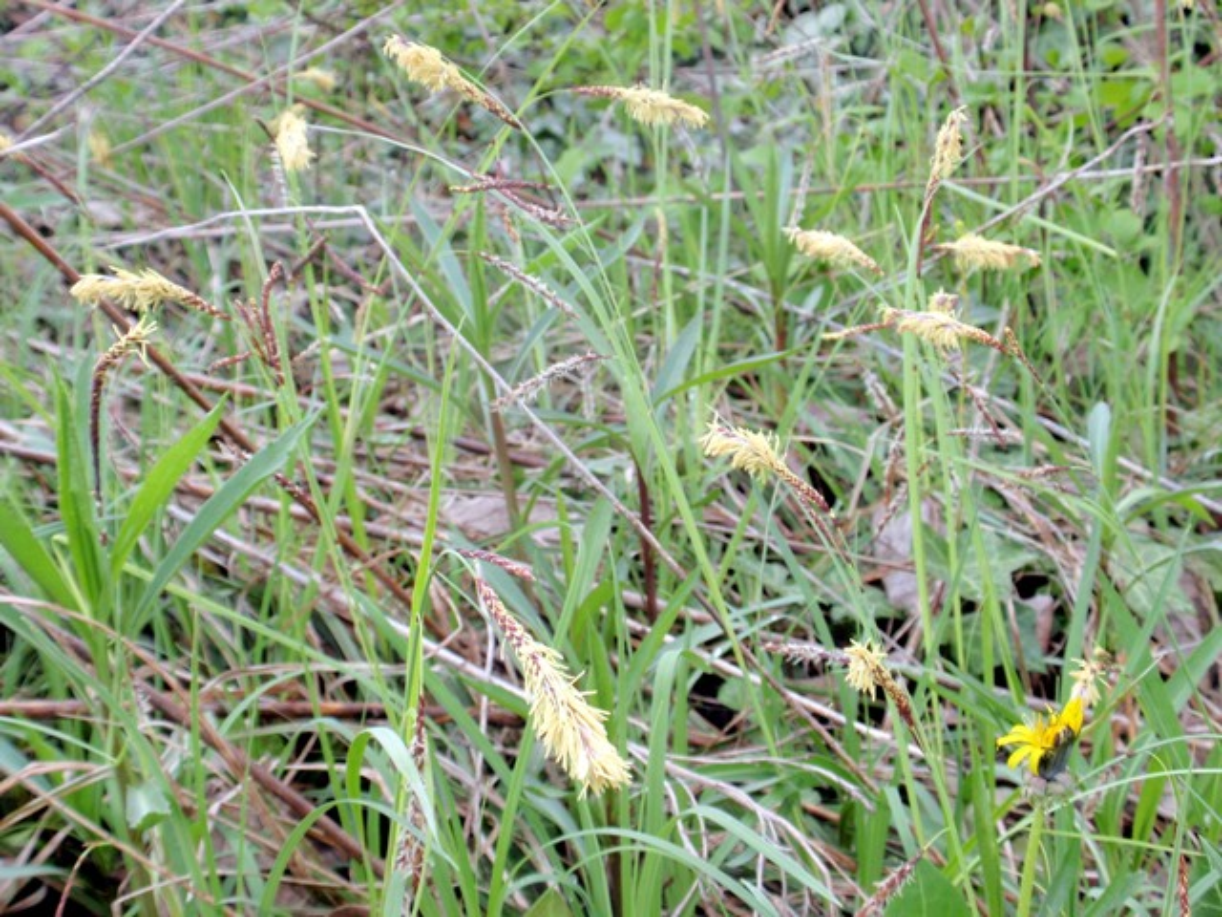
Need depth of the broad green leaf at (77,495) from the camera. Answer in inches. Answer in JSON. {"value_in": 20.4}
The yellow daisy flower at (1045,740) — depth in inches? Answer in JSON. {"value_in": 17.8}
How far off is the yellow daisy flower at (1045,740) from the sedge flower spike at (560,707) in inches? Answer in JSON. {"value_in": 5.3}
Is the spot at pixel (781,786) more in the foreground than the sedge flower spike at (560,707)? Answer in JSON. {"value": false}
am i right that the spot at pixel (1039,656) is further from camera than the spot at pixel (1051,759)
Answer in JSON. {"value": true}
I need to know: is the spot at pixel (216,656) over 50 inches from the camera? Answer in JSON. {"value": false}
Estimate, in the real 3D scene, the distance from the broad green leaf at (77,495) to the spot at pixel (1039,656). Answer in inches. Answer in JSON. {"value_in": 13.6}
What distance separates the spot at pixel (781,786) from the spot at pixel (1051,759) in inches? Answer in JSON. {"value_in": 5.8}
